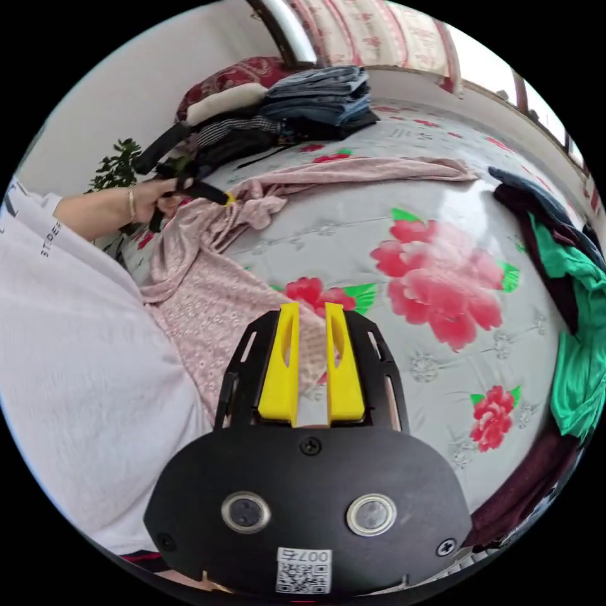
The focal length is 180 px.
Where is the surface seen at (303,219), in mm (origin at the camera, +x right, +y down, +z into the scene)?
(-2, -170, 316)

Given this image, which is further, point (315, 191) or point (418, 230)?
point (315, 191)

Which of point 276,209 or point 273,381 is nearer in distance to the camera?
point 273,381

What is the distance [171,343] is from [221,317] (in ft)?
0.38

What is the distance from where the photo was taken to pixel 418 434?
144 millimetres

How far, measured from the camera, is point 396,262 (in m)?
0.23

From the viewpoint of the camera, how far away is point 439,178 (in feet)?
0.92

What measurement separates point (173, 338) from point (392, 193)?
0.51 meters

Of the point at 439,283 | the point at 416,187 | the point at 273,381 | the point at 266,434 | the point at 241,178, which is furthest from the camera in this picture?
the point at 241,178

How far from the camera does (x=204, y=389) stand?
0.735 ft

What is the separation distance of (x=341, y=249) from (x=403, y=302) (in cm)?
12.5

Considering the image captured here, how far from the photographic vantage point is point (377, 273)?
235 mm

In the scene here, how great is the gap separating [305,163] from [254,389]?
0.58 metres

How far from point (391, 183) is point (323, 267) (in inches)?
10.66

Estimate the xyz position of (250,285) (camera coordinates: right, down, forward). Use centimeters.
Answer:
(-8.9, -3.7, 27.8)

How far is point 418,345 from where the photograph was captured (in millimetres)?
185

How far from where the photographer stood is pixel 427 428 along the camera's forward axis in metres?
0.14

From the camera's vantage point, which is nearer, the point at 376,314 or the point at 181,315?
the point at 376,314

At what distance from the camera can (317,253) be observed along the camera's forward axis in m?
0.28

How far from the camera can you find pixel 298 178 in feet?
1.11

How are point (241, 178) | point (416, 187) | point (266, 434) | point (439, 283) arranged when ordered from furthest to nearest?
1. point (241, 178)
2. point (416, 187)
3. point (439, 283)
4. point (266, 434)

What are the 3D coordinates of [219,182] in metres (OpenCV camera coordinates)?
(-0.326, -0.479, 0.530)
